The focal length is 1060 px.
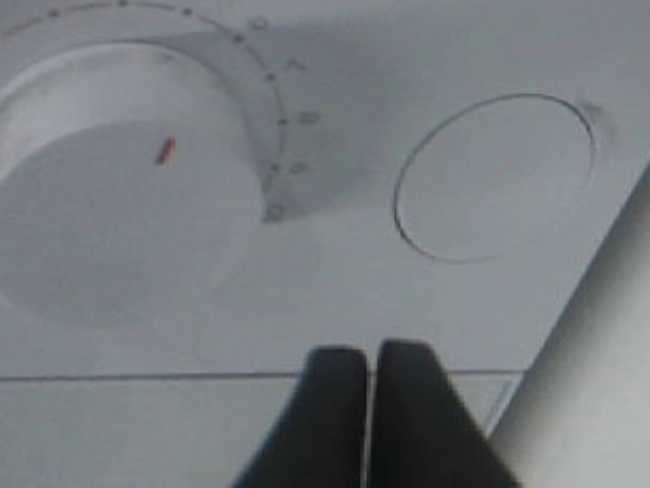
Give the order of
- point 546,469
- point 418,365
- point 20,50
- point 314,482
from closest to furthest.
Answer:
point 314,482, point 418,365, point 20,50, point 546,469

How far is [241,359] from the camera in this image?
0.185 meters

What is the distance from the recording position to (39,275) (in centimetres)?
14.2

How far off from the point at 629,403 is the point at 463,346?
0.041 m

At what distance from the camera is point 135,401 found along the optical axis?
186 millimetres

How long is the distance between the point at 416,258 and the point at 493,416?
49 millimetres

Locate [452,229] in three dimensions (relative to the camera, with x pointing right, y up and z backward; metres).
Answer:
(0.021, 0.002, -0.177)

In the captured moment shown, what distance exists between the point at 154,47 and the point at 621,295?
0.119 m

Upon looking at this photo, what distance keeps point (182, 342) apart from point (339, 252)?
30 mm

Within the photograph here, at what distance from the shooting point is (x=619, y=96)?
169 mm

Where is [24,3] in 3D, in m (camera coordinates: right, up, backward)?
(-0.037, 0.030, -0.133)

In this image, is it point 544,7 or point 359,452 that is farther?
point 544,7

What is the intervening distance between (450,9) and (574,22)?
0.068ft

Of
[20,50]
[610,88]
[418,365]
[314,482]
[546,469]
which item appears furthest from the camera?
[546,469]

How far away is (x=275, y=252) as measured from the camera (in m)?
0.170

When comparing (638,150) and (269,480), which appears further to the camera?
(638,150)

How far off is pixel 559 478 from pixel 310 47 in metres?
0.129

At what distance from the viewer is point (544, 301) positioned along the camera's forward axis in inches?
7.69

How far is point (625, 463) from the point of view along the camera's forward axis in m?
0.215

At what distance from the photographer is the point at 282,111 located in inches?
6.02

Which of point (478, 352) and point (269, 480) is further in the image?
point (478, 352)

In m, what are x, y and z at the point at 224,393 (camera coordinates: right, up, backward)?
(-0.017, -0.026, -0.190)

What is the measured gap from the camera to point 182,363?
0.182 metres
